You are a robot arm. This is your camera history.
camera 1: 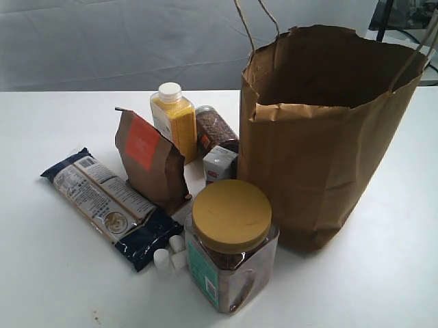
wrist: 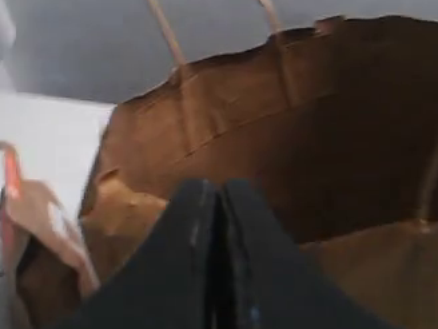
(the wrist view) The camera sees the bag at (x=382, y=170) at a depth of 42.9 cm.
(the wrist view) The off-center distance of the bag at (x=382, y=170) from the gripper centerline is 11.5 cm to the right.
